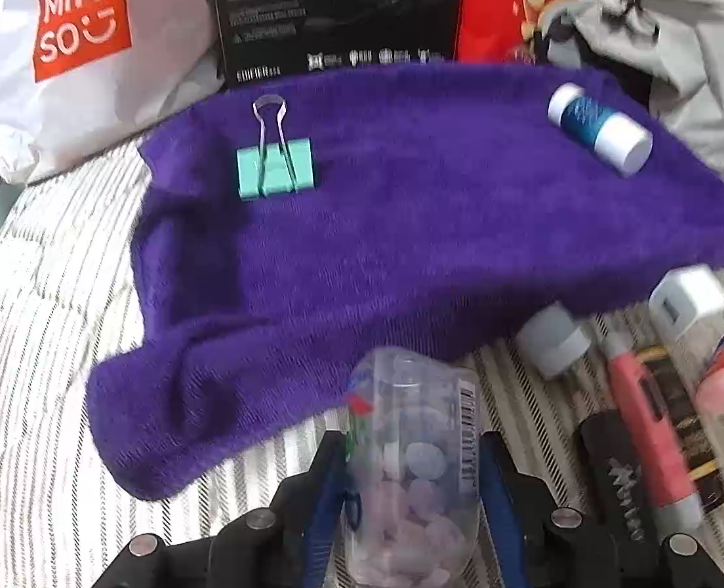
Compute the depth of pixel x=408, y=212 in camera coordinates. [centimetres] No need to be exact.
20 cm
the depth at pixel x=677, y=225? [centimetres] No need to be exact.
20 cm
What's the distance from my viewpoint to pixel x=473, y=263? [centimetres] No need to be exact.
18 cm
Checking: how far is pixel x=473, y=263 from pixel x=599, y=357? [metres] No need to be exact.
0.07 m
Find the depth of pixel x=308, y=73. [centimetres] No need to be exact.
33 cm
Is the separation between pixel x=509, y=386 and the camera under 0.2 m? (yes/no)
yes
